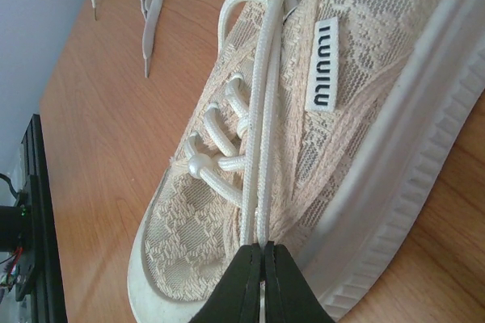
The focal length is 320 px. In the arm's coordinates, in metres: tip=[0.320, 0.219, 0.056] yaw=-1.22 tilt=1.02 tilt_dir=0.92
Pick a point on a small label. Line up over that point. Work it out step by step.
Small label: at (322, 84)
Where the gripper would land: (262, 261)
Gap right in the image: about 0.029 m
Gap up in the image: about 0.046 m
Image right, in the arm's axes = (cos(yaw), sin(yaw)) = (cos(-1.22), sin(-1.22)) = (0.344, -0.939)
Image up, in the arm's axes = (-sin(yaw), cos(yaw)) = (0.939, 0.344)
Move = gap right * image right + gap up * image up = 0.029 * (0.344, -0.939) + 0.046 * (0.939, 0.344) = (0.053, -0.011) m
New position = tip + move = (0.320, 0.219) + (0.053, -0.011) = (0.373, 0.208) m
Length of the move = sqrt(0.053^2 + (-0.011)^2) = 0.054 m
Lined up before the move (within 0.02 m)? 0.054 >= 0.02, so no
